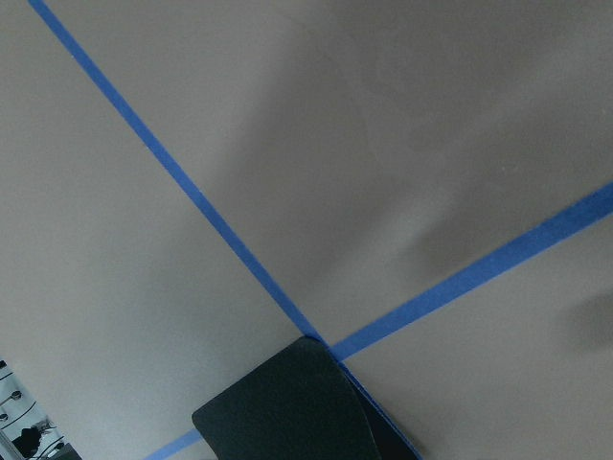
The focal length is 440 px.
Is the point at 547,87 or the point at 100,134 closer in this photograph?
the point at 547,87

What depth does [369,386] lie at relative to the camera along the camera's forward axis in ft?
0.82

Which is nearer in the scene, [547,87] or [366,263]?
[547,87]

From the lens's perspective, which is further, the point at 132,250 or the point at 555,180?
the point at 132,250

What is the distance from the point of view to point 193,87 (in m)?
0.23

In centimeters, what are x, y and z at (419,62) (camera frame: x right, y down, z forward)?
(4.4, -6.5, 17.3)

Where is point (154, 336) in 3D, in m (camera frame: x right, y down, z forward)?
(-0.117, 0.083, 0.339)

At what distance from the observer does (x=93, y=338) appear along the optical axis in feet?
1.27

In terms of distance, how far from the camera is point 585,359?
0.18 meters

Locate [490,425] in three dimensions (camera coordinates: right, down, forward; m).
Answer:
(0.091, 0.098, 0.218)

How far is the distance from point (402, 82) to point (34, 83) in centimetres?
25.6

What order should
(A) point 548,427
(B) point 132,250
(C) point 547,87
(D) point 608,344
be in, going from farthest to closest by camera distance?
(B) point 132,250, (A) point 548,427, (D) point 608,344, (C) point 547,87

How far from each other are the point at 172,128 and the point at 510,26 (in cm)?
17.7

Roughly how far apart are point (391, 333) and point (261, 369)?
0.10 m

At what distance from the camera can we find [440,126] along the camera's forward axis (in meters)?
0.18

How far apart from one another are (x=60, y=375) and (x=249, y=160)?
0.36 meters

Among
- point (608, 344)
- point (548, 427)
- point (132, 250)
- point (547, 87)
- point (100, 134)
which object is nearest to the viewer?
point (547, 87)

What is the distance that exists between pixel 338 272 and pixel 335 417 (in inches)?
3.72

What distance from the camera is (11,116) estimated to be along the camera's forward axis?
324mm

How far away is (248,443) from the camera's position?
0.32 meters

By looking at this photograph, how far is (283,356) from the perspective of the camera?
0.893 ft

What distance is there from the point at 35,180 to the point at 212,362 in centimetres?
19.6

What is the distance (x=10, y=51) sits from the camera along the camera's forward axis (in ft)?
0.97
